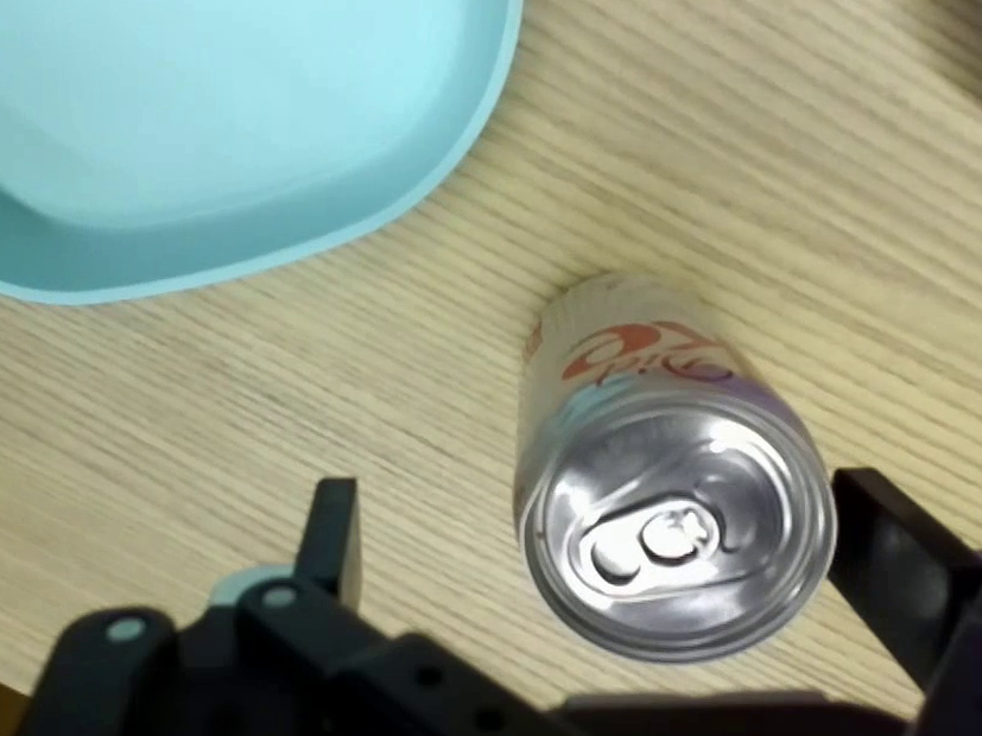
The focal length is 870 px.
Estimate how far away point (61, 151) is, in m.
0.246
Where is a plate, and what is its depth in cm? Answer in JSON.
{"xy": [124, 144], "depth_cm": 24.4}
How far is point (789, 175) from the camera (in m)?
0.230
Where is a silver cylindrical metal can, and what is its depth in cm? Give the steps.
Position in the image: (673, 500)
Edges: (533, 578), (762, 384)
Span in the image = sqrt((762 - 533)**2 + (578 - 384)**2) = 300 px
Physical span ~ 5.0 cm
Depth = focal length * physical span / span in the image = 870 * 5.0 / 300 = 14.5 cm
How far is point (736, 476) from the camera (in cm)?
13.9
